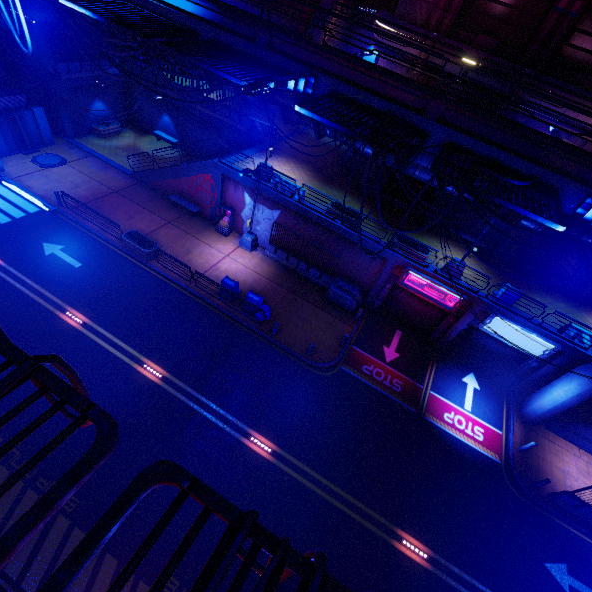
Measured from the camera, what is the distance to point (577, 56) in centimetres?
1493

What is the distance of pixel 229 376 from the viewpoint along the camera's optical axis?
16208mm

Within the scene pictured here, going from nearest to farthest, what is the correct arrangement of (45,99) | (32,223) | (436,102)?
(436,102), (32,223), (45,99)

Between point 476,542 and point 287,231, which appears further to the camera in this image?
point 287,231

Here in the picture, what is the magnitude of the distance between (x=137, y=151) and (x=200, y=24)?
2182cm

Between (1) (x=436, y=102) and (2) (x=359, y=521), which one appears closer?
(1) (x=436, y=102)

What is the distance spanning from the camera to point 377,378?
18099 millimetres

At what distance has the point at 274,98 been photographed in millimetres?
10989

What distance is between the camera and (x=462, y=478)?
50.2ft

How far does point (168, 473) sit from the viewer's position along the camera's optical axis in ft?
6.23

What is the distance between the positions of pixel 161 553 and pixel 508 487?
51.7ft

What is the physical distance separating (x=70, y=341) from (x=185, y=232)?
1003cm

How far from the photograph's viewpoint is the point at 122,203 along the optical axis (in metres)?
23.1

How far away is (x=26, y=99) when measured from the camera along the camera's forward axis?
23.4 m

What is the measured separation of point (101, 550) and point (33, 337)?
9860 millimetres

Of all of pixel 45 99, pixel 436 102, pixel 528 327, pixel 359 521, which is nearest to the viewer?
pixel 436 102

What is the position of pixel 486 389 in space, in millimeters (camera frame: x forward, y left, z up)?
(19323, -11697, -5738)

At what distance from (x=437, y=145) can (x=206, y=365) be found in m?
13.8

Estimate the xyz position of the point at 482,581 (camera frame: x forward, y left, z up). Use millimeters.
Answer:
(12663, -7519, -11492)

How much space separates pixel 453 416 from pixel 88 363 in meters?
18.9

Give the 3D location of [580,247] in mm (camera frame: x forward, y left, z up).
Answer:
(9962, -9048, 1536)

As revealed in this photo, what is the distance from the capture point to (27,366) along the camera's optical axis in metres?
2.08

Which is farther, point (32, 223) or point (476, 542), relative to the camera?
point (32, 223)
